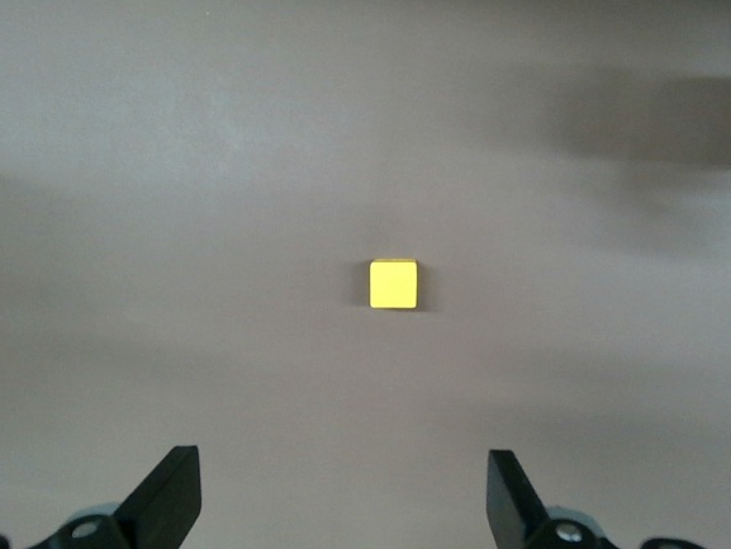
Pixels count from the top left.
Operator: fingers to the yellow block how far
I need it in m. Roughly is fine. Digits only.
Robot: 0.37
